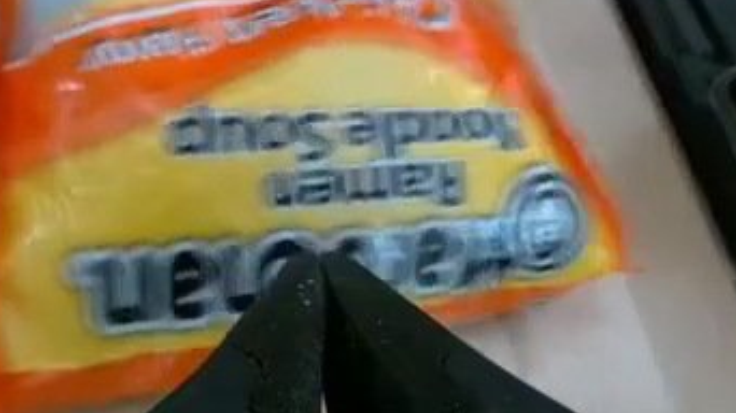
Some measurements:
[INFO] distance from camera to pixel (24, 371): 10.1 centimeters.
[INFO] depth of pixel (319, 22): 12.2 centimeters.
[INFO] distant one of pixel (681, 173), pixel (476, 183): Pixel (681, 173).
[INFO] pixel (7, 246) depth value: 10.1 centimeters.
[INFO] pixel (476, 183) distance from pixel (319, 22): 4.1 centimeters.
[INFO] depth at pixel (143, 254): 10.7 centimeters.
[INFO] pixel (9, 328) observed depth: 10.0 centimeters.
